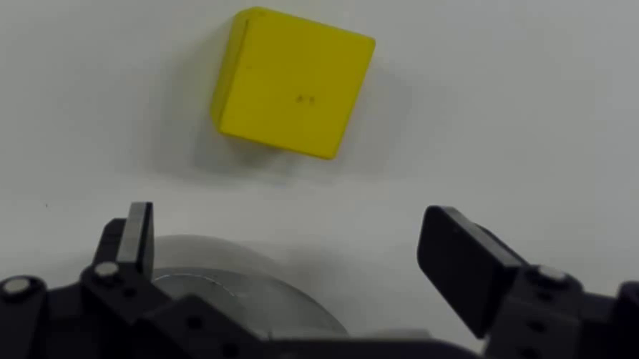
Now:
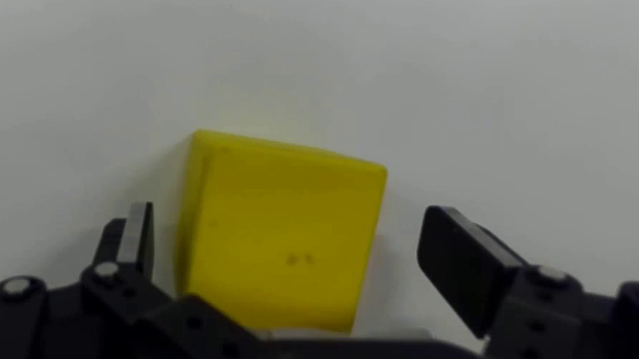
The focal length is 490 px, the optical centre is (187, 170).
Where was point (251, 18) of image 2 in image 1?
out of view
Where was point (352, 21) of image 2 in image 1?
out of view
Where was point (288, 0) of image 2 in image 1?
out of view
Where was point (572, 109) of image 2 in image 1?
out of view
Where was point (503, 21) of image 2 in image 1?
out of view
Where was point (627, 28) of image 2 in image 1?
out of view
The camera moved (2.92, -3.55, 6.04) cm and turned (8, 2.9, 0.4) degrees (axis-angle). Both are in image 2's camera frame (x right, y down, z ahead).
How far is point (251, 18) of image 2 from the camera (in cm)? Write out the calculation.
Same point in image 1: out of view, so can't triangulate
Depth ≈ 17.3 cm
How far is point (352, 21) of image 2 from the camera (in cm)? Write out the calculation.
Same point in image 1: out of view, so can't triangulate
Depth ≈ 17.6 cm
